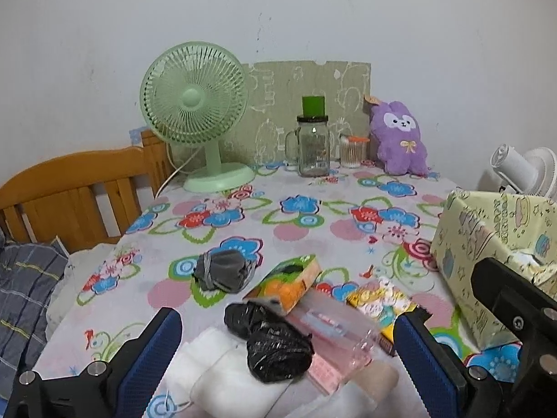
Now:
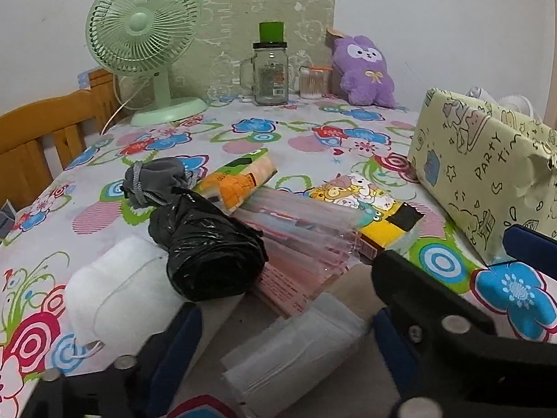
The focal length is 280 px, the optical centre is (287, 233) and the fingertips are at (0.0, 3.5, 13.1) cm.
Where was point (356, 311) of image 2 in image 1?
[371, 395]
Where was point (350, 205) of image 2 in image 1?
[376, 309]
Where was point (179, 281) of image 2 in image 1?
[257, 371]
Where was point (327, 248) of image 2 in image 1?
[356, 347]
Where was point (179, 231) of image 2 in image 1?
[254, 335]
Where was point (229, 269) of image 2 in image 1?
[290, 365]
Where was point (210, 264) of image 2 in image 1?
[277, 362]
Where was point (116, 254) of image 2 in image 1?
[202, 343]
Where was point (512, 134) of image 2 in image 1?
[506, 255]
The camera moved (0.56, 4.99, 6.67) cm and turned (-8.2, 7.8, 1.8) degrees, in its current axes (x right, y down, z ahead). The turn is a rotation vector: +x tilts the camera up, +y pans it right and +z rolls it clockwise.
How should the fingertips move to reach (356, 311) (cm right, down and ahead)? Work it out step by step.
Match in image 1: (371, 395)
Lens distortion: too large to triangulate
Estimated depth ~ 12.0 cm
Right of the camera ~ 3.1 cm
Down from the camera ~ 3.5 cm
Offset = (right, down, depth) - fingertips = (3.1, 3.5, 12.0) - (0.0, 3.5, 13.1) = (3.1, 0.0, -1.1) cm
If I closed now, would that point be between the fingertips? maybe
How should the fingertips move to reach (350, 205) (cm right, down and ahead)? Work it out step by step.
Match in image 1: (376, 309)
Lens distortion: too large to triangulate
Estimated depth ~ 18.6 cm
Right of the camera = (x - centre x) * depth / focal length = (350 - 287) * 18.6 / 280 = 4.2 cm
Down from the camera = (y - centre y) * depth / focal length = (205 - 233) * 18.6 / 280 = -1.9 cm
Offset = (right, down, depth) - fingertips = (4.2, -1.9, 18.6) - (0.0, 3.5, 13.1) = (4.2, -5.4, 5.5) cm
If I closed now, would that point be between the fingertips? no
